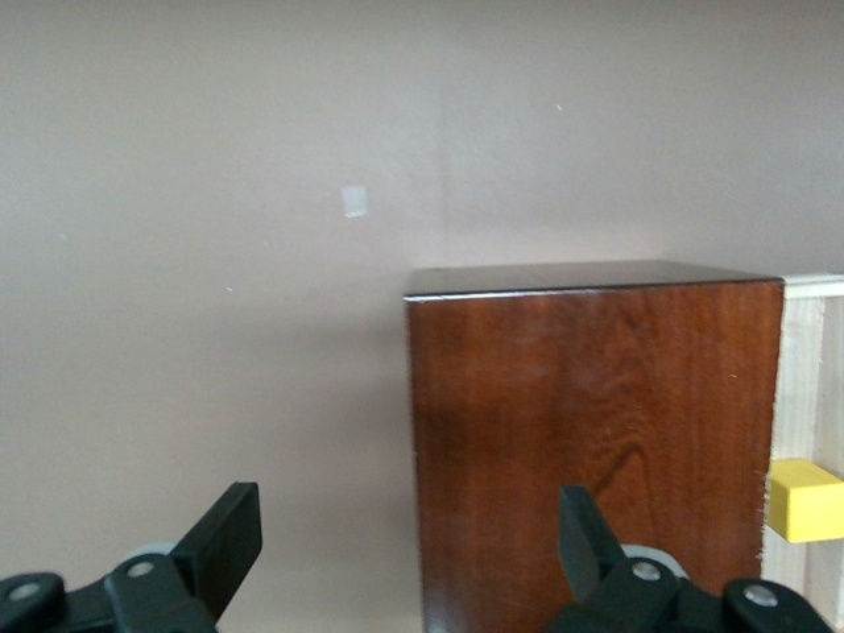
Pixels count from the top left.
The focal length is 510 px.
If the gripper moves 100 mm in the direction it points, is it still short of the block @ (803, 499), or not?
Yes.
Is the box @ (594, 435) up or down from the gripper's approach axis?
Down.
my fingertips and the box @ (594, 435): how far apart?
233 mm.
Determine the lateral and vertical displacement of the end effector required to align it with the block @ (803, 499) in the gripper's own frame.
Right by 314 mm; down by 101 mm.
